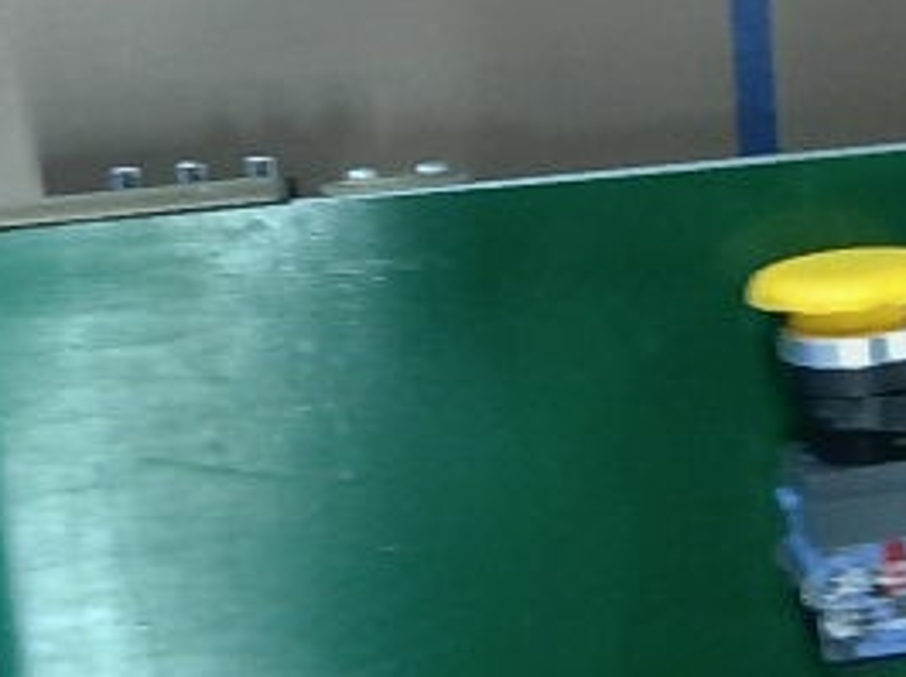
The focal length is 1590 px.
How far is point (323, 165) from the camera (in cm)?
40.0
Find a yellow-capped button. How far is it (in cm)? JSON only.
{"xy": [866, 288], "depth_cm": 31.8}
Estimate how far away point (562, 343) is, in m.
0.335
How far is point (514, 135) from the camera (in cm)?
39.8
